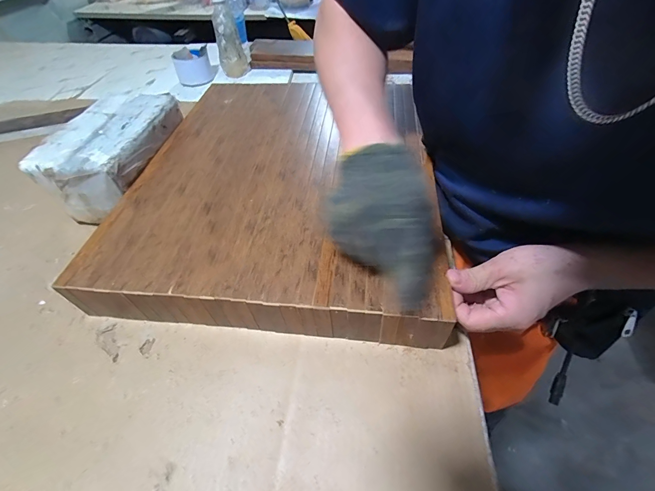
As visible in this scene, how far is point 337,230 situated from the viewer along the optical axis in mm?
268

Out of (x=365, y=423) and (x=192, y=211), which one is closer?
(x=365, y=423)

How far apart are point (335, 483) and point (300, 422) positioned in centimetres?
5.3

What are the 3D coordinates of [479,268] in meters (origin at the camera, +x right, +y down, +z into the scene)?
(0.145, 0.022, 0.299)

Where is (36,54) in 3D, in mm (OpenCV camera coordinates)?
(-867, -568, 938)

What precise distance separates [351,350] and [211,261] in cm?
16.9

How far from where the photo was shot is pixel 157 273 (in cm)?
31.7

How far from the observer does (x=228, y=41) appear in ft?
2.335

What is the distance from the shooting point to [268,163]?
1.403 ft

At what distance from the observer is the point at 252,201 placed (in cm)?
37.8

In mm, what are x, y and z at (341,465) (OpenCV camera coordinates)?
(12, 178, 255)

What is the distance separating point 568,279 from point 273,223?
0.930 feet

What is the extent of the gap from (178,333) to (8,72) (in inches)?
41.40

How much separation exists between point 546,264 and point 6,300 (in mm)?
583

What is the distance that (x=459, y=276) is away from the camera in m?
0.297

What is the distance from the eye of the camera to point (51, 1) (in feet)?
3.923

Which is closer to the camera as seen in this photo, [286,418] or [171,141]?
[286,418]

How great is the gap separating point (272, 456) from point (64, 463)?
0.176 meters

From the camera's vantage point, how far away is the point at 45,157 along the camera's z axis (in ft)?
1.270

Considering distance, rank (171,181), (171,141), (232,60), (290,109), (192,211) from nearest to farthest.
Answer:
(192,211) → (171,181) → (171,141) → (290,109) → (232,60)

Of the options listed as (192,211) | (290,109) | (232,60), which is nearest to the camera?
(192,211)

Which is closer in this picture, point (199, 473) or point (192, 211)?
point (199, 473)

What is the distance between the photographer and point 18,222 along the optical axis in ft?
1.549
